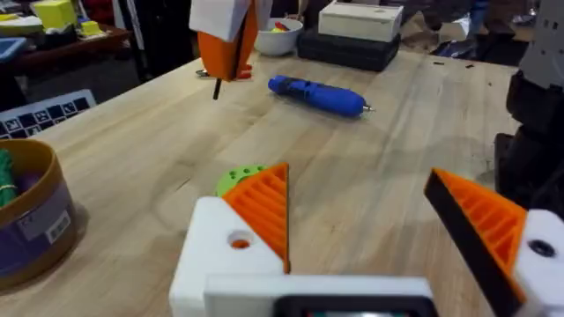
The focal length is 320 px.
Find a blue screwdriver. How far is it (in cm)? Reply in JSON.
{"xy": [318, 93], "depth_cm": 59.9}
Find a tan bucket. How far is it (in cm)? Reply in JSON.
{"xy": [40, 230], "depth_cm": 30.4}
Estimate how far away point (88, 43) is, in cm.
138.5
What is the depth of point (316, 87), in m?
0.607
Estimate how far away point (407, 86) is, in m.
0.699
